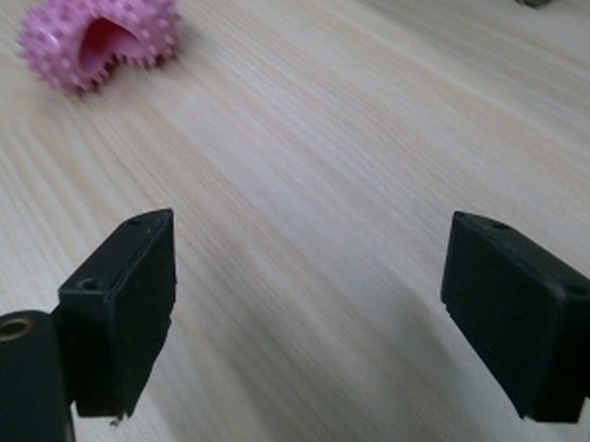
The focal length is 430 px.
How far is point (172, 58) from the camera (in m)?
0.171
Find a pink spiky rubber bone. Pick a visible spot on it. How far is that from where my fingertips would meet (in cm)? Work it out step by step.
Where the fingertips would meet: at (301, 230), depth ≈ 11.2 cm
Pink spiky rubber bone: at (103, 20), depth ≈ 15.5 cm
Ahead = object depth - fingertip depth = 15.5 - 11.2 = 4.3 cm
Right of the fingertips ≈ -6.8 cm
Down from the fingertips ≈ -7.3 cm
Total distance = sqrt(ahead^2 + right^2 + down^2) = sqrt(4.3^2 + (-6.8)^2 + (-7.3)^2) = 10.9 cm
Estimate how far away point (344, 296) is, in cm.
12.1
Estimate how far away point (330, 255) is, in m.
0.127
